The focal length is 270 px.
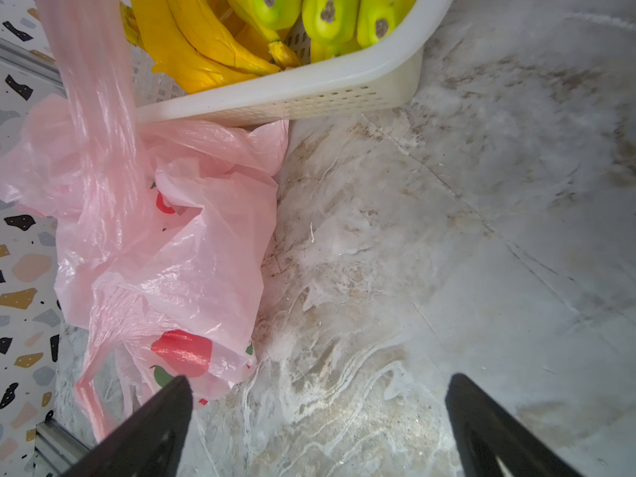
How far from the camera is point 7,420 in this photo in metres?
0.54

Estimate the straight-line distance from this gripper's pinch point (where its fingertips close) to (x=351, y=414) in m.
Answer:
0.15

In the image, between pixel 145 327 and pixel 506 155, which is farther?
pixel 145 327

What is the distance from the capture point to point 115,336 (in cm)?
22.8

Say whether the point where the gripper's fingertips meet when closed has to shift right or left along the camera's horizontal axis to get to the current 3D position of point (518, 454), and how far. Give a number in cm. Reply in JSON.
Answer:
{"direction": "right", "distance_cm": 4.6}

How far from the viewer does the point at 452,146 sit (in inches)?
7.55

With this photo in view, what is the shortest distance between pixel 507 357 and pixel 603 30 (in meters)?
0.19

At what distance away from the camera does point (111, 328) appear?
22.5cm

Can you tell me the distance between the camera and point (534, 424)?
158mm

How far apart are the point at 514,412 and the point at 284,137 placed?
265 mm

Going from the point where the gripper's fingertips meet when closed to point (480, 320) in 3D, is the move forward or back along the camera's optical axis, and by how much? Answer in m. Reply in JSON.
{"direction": "forward", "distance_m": 0.080}

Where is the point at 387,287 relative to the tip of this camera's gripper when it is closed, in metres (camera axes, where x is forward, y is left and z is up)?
(0.114, -0.053, 0.015)

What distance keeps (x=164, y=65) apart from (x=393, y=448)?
33.3cm

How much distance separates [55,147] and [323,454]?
0.31 metres

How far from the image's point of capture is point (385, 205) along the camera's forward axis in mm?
215

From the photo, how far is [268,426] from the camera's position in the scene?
25.9 centimetres

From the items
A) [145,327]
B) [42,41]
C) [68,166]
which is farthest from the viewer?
[42,41]

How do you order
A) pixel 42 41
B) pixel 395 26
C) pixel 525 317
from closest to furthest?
pixel 395 26 < pixel 525 317 < pixel 42 41

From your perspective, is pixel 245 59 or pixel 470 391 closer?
pixel 470 391

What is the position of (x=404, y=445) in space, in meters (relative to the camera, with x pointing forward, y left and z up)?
(0.195, -0.063, -0.141)

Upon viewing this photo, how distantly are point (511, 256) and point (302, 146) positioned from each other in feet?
0.63

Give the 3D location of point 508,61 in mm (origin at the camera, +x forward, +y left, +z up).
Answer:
(177, -128, 111)

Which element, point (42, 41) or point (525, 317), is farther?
point (42, 41)

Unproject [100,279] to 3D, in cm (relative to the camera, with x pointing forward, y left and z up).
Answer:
(19.9, 16.0, -2.8)

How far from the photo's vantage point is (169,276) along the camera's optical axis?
0.638 feet

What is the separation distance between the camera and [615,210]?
0.15m

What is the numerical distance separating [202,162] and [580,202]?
27.6cm
